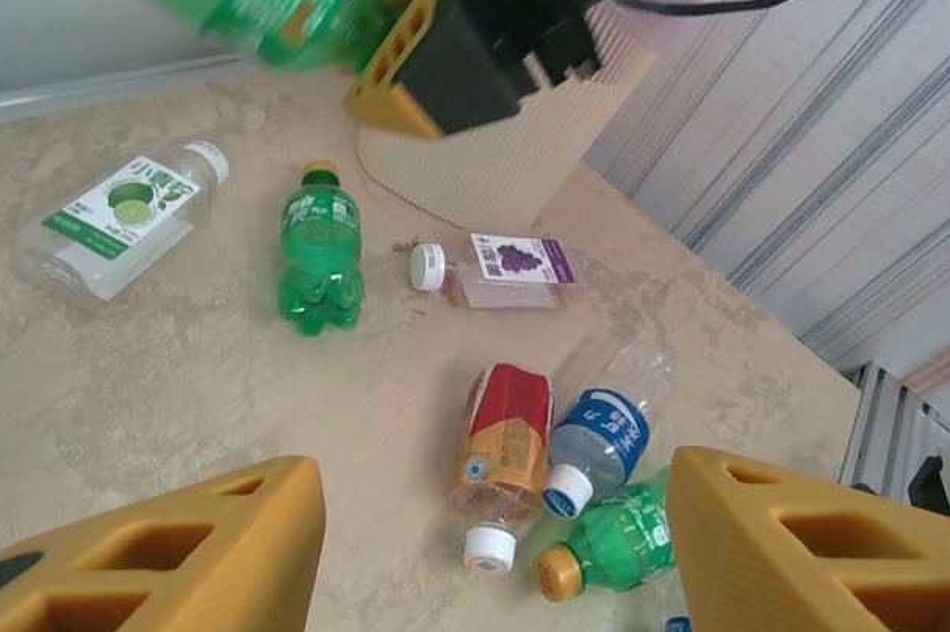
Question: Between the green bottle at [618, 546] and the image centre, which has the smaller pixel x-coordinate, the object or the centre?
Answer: the centre

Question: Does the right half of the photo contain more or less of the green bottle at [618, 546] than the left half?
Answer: more

